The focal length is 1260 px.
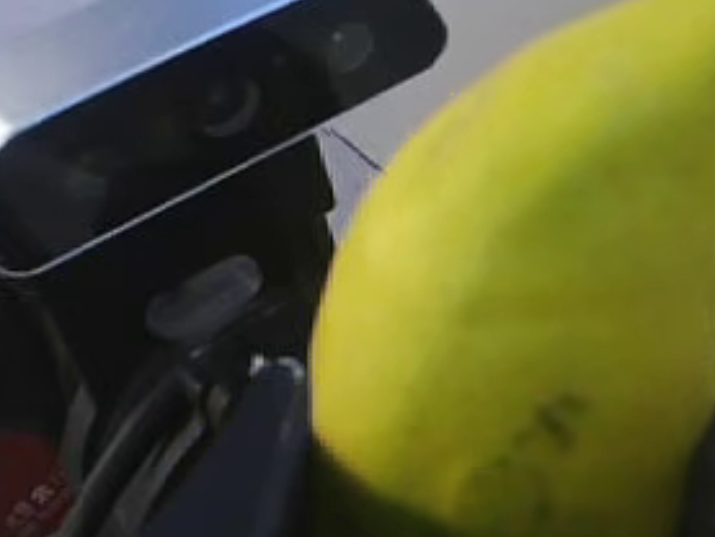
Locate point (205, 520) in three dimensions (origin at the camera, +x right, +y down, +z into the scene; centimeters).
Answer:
(-1.0, 1.7, 9.1)

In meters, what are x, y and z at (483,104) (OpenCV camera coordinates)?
(0.009, -0.012, 0.089)

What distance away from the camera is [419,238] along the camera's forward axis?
8.6 cm

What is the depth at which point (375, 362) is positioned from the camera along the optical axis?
0.089 m

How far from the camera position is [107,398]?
10.90 inches

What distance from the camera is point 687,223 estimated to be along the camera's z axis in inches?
3.39

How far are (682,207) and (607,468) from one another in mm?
19

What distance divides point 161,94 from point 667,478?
0.156 m

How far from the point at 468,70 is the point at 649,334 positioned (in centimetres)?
111.1

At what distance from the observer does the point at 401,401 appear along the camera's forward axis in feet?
0.288

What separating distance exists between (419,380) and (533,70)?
23mm

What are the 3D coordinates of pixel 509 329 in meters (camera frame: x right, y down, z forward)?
(0.010, 0.004, 0.085)

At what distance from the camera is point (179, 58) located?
22.9 cm

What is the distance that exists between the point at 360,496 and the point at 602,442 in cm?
1.7

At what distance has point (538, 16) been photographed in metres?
1.154

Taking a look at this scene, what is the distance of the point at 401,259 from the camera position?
87 millimetres

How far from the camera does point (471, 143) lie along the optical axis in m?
0.087
